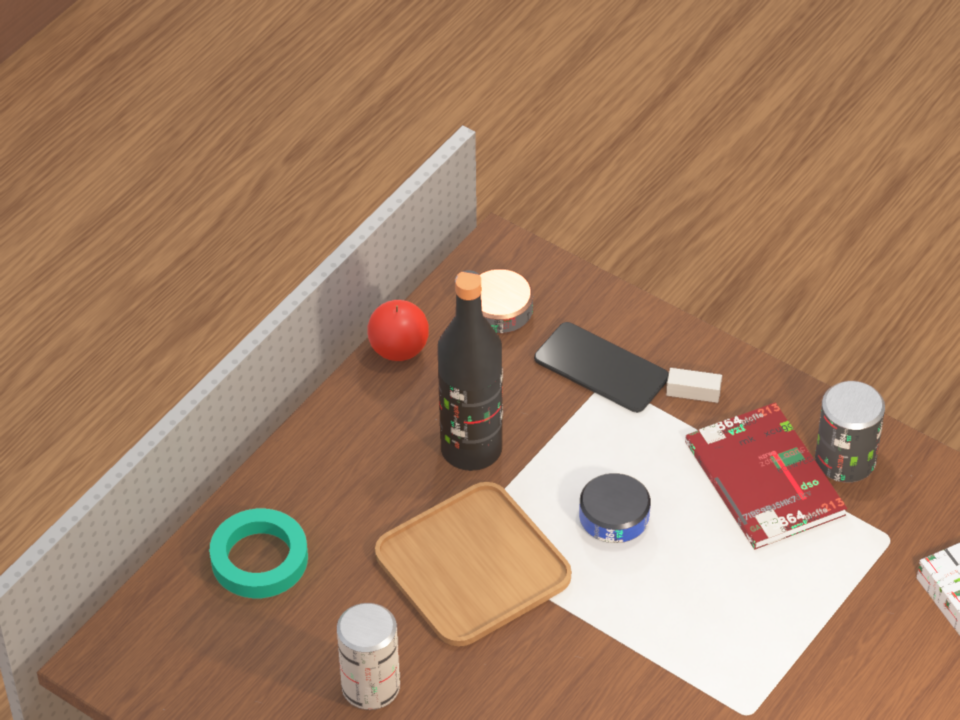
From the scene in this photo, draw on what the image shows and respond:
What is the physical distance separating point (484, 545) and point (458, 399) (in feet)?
0.580

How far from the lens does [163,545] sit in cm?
320.5

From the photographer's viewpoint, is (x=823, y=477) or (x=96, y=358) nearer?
(x=823, y=477)

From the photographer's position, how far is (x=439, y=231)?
3.532 metres

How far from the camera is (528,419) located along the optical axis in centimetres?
332.7

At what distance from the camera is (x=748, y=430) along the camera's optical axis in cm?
329.3

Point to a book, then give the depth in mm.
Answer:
(765, 476), 3246 mm

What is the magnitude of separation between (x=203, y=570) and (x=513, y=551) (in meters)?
0.366

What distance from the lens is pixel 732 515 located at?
10.576 ft

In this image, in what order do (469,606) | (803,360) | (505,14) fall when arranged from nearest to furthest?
1. (469,606)
2. (803,360)
3. (505,14)

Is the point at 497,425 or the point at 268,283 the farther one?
the point at 268,283

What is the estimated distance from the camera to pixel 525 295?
134.43 inches

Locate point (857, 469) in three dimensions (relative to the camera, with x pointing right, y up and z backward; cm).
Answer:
(45.3, -13.1, -323.6)

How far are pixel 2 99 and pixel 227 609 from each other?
1745 mm

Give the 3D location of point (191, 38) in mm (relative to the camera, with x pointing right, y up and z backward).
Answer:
(-506, 564, -4732)

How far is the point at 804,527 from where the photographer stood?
3.206 metres

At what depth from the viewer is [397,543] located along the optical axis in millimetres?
3199

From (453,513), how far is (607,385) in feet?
0.893
